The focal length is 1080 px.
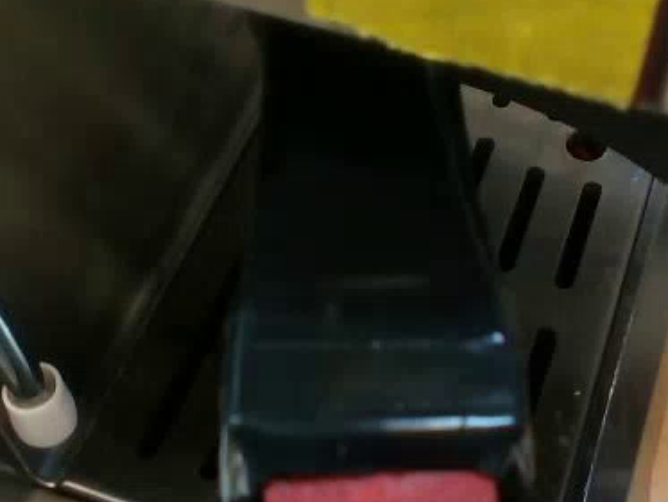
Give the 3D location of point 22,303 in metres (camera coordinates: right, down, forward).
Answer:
(-0.063, 0.011, 0.219)

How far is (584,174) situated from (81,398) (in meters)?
0.146

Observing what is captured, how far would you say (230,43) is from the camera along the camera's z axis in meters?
0.293

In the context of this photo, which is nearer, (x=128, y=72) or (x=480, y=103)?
(x=128, y=72)

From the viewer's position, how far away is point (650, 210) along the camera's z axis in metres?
0.291

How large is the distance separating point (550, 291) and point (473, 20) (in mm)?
199

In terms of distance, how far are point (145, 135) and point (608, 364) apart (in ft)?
0.405

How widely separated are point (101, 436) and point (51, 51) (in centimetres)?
9.0

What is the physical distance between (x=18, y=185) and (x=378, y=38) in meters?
0.137

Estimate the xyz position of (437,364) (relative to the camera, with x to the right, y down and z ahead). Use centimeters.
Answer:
(0.9, 1.0, 9.6)

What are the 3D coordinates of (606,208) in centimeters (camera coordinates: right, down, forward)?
(7.2, -1.1, 29.1)

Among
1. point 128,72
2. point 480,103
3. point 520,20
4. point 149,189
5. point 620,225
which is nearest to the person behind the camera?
point 520,20

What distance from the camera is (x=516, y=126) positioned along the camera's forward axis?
12.19 inches

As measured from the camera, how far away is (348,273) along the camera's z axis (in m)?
0.104

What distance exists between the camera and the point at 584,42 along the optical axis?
8.1 cm

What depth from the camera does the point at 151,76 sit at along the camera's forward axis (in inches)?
9.97

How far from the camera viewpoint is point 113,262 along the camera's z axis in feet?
0.838

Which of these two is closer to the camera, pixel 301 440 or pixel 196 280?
pixel 301 440

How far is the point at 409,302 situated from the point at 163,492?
0.155 meters

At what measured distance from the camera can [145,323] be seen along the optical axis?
270 millimetres

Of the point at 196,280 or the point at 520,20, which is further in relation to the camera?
the point at 196,280

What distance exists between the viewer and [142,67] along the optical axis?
0.248 m

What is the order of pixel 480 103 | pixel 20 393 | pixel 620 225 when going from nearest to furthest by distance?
pixel 20 393, pixel 620 225, pixel 480 103
